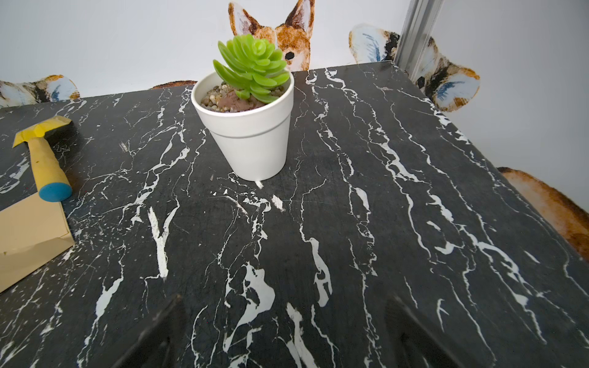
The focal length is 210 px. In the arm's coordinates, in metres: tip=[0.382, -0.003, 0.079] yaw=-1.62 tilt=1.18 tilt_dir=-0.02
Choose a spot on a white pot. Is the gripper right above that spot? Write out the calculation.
White pot: at (251, 140)
Going straight down, the gripper lands at: (293, 329)
Gap right in the image ~ -0.032 m
Gap up in the image ~ 0.122 m
Image right, in the arm's axes = (cos(yaw), sin(yaw)) = (cos(-1.62), sin(-1.62)) = (-0.049, -0.999)
Image up, in the arm's axes = (-sin(yaw), cos(yaw)) = (0.999, -0.049)
Move = gap right * image right + gap up * image up = -0.032 * (-0.049, -0.999) + 0.122 * (0.999, -0.049) = (0.123, 0.026) m
Target = tip + move = (0.382, -0.003) + (0.123, 0.026) = (0.505, 0.023) m
Distance to move = sqrt(0.123**2 + 0.026**2) = 0.126 m
Lined up (within 0.02 m)? 0.126 >= 0.02, so no
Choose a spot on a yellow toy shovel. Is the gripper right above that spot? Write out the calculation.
Yellow toy shovel: at (48, 159)
Going straight down, the gripper lands at: (293, 329)
Gap right in the image ~ -0.277 m
Gap up in the image ~ 0.149 m
Image right, in the arm's axes = (cos(yaw), sin(yaw)) = (cos(-1.62), sin(-1.62)) = (-0.049, -0.999)
Image up, in the arm's axes = (-sin(yaw), cos(yaw)) = (0.999, -0.049)
Move = gap right * image right + gap up * image up = -0.277 * (-0.049, -0.999) + 0.149 * (0.999, -0.049) = (0.162, 0.269) m
Target = tip + move = (0.382, -0.003) + (0.162, 0.269) = (0.544, 0.266) m
Distance to move = sqrt(0.162**2 + 0.269**2) = 0.314 m
Lined up (within 0.02 m)? 0.314 >= 0.02, so no
